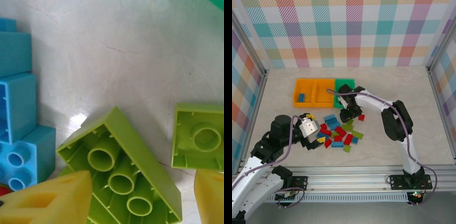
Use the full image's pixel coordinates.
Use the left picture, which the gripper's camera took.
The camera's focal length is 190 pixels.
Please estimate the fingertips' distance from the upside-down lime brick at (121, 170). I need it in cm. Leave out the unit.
1.1

